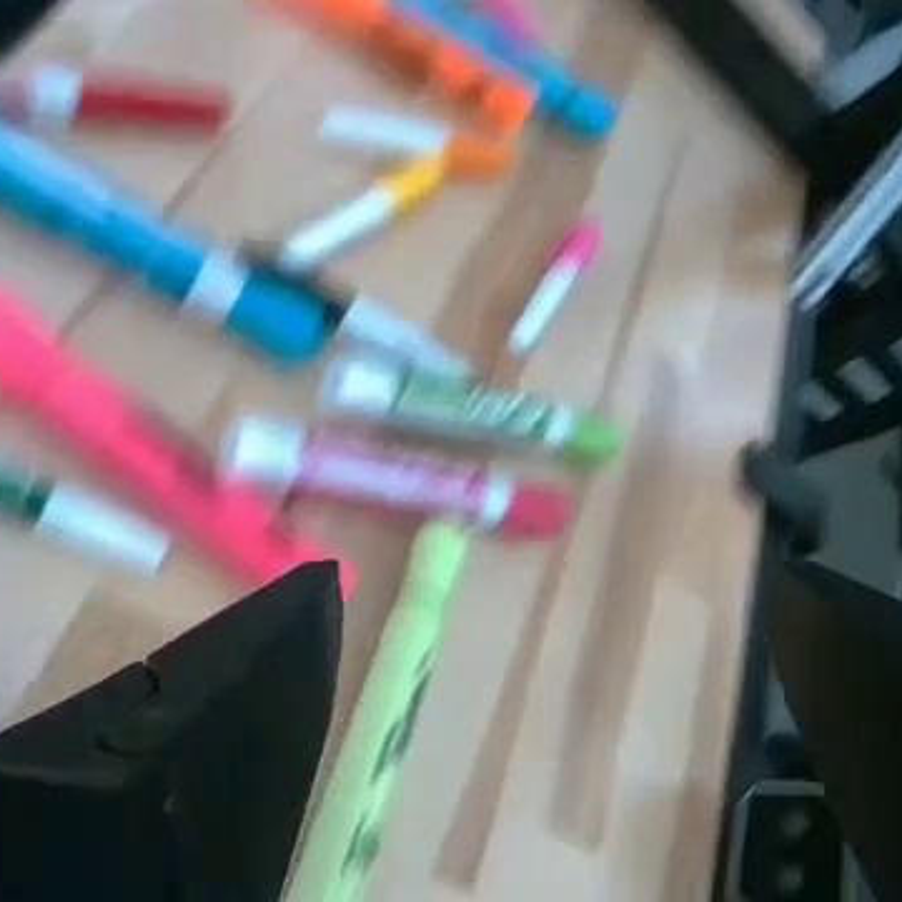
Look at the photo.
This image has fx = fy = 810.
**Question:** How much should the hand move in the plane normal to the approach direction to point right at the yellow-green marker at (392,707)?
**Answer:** Left by 3.7 cm, down by 8.3 cm.

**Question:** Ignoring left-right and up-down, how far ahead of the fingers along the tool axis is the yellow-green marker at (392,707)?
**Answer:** 8.7 cm.

